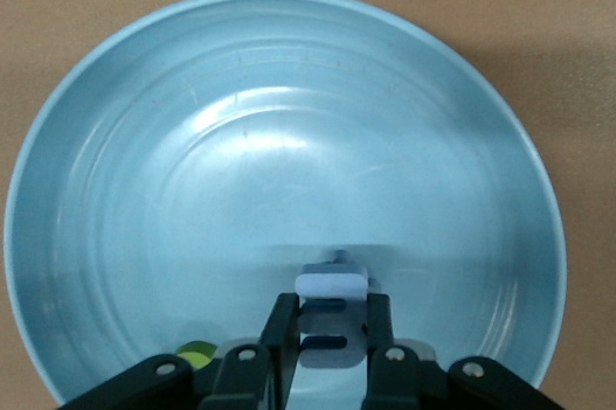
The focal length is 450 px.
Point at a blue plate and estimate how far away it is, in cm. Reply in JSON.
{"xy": [248, 134], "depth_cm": 17.4}
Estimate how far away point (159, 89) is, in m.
0.167
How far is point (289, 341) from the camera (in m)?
0.138
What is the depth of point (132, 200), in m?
0.179
